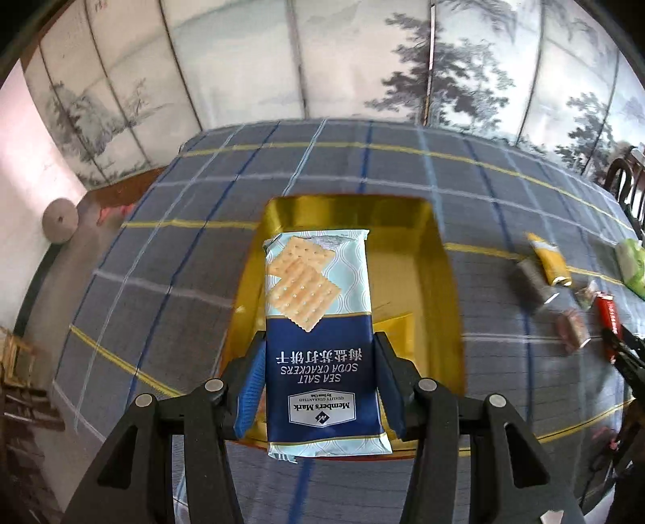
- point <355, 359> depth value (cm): 11
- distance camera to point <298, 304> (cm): 12
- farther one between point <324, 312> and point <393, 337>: point <393, 337>
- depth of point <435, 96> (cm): 69
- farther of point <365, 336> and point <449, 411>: point <365, 336>
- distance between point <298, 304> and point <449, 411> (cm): 8
